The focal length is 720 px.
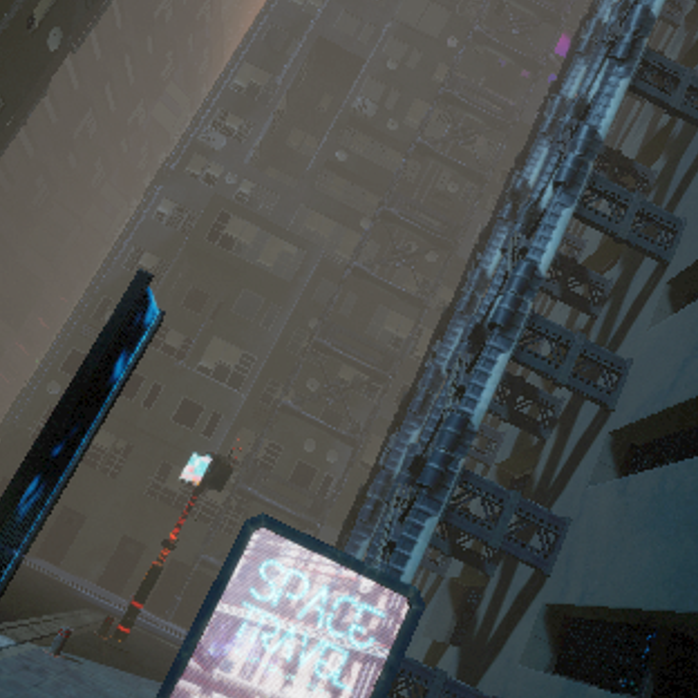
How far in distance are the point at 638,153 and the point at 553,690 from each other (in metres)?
15.1

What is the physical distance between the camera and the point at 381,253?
1513 inches

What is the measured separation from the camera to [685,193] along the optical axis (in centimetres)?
1414

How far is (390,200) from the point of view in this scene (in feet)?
125

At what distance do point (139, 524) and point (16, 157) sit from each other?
101 ft

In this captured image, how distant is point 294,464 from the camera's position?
34.2 metres

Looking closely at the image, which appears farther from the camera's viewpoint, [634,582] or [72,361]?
[72,361]

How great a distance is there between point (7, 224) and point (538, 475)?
49837mm

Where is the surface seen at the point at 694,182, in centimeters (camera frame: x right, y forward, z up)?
(653, 1398, 305)

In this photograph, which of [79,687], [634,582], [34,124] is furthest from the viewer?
[34,124]

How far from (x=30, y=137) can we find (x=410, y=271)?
28677 mm

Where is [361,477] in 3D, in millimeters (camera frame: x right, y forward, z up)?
(625, 35959, -6723)

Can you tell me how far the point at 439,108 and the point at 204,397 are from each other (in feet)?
69.6

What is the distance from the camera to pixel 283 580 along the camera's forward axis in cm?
3130

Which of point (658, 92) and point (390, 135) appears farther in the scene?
point (390, 135)

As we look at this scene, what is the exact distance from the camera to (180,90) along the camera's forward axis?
71.1 metres

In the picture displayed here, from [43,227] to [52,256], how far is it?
2256mm

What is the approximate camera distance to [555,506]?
39.7 feet

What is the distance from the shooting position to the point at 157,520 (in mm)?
32438

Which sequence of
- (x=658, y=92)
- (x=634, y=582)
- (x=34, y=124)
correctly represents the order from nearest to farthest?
(x=634, y=582) → (x=658, y=92) → (x=34, y=124)

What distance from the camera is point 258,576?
106 ft

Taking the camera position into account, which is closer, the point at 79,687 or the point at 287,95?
the point at 79,687

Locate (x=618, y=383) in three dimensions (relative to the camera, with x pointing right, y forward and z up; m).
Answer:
(4.56, 12.08, -0.65)
